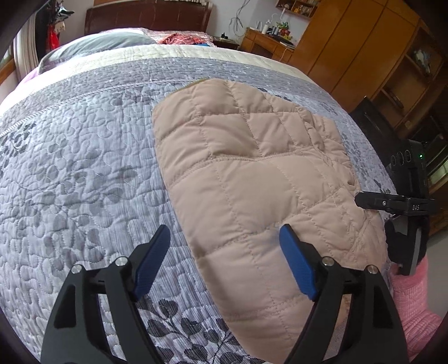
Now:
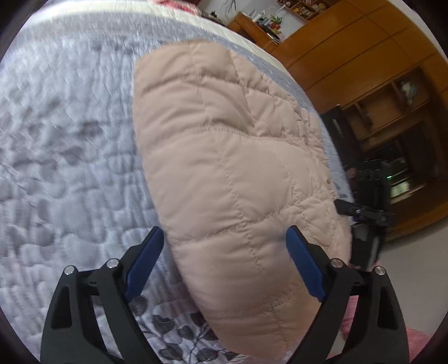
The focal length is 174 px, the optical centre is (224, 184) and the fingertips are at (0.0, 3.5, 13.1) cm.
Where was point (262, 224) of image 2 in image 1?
[263, 235]
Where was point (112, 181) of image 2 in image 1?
[148, 211]
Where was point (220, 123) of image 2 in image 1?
[221, 154]
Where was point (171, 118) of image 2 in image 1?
[182, 158]
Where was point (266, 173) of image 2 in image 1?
[265, 189]
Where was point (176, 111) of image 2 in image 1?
[185, 152]
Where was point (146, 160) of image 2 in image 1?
[170, 193]
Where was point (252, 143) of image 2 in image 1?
[253, 164]
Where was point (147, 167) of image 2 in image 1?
[172, 199]
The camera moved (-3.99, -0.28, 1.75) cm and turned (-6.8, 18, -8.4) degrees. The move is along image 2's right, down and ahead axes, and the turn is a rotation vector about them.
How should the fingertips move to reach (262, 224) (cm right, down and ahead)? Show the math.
In image 1: (263, 235)
Lens distortion: small
Without the rotation = (263, 235) rotated by (6.8, -18, 8.4) degrees = (201, 214)
Disparity in x = 201 - 262 = -61 px
Pixels from centre = 201 - 224 = -23 px
Depth = (focal length × move right - pixels from centre × move ahead) / disparity = (174 × (-3.99) - (-23) × 1.75) / (-61) = (-694.26 - (-40.25)) / (-61) = -654.01 / (-61) = 10.7 cm
Right of the camera ≈ 2.4 cm
Down from the camera ≈ 2.6 cm
From the fingertips = (right, down, depth) - fingertips = (2.4, 2.6, 10.7) - (0.0, 3.5, 13.1) = (2.4, -0.9, -2.4) cm
Would the fingertips close on that exact spot? maybe
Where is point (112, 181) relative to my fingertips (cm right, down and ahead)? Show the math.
In image 1: (148, 211)
Lens distortion: too large to triangulate
Depth by eye ≈ 11.5 cm
Right of the camera ≈ -8.8 cm
Down from the camera ≈ -0.3 cm
From the fingertips = (right, down, depth) - fingertips = (-8.8, -0.3, 11.5) - (0.0, 3.5, 13.1) = (-8.8, -3.8, -1.6) cm
Would the fingertips close on that exact spot? no
